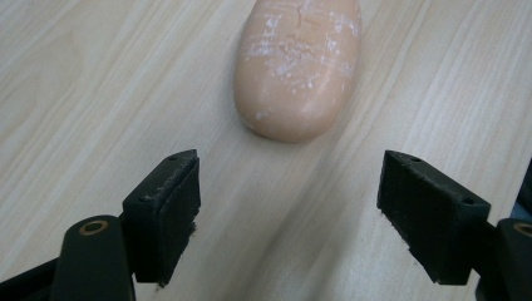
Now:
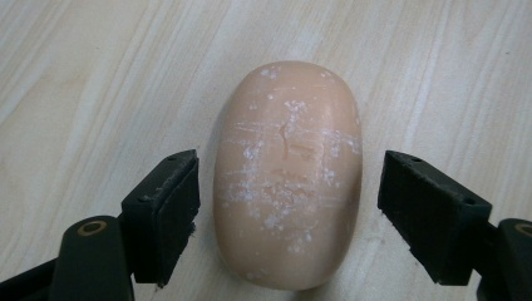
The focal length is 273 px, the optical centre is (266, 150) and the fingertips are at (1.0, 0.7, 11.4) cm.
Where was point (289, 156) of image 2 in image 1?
[301, 26]
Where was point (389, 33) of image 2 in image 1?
out of view
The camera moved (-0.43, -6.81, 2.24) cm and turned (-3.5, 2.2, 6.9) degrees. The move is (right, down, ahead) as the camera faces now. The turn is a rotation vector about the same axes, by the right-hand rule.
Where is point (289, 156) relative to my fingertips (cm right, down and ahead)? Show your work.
In image 1: (301, 26)
Lens distortion: small
Without the rotation = (301, 26) rotated by (3.5, -2.2, -6.9) degrees = (275, 3)
Parallax in y = 3 - 156 = -153 px
Pixels from centre = 3 - 150 = -147 px
Depth = (focal length * move down - pixels from centre * move ahead) / parallax = (273 * (-6.81) - (-147) * 2.24) / (-153) = (-1859.13 - (-329.28)) / (-153) = -1529.85 / (-153) = 10.0 cm
Right of the camera = (x - centre x) * depth / focal length = (289 - 266) * 10.0 / 273 = 0.8 cm
Down from the camera = (y - centre y) * depth / focal length = (156 - 150) * 10.0 / 273 = 0.2 cm
From the fingertips = (right, down, depth) - fingertips = (0.8, 0.2, 10.0) - (1.0, 0.7, 11.4) = (-0.2, -0.5, -1.4) cm
Would closing now pinch that exact spot? yes
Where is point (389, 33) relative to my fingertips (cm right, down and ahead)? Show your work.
In image 1: out of view, so can't triangulate
Depth by eye: about 13.8 cm
Right of the camera = (x - centre x) * depth / focal length = (389 - 266) * 13.8 / 273 = 6.2 cm
Down from the camera = (y - centre y) * depth / focal length = (33 - 150) * 13.8 / 273 = -5.9 cm
From the fingertips = (right, down, depth) - fingertips = (6.2, -5.9, 13.8) - (1.0, 0.7, 11.4) = (5.2, -6.6, 2.4) cm
Would closing now pinch that exact spot? no
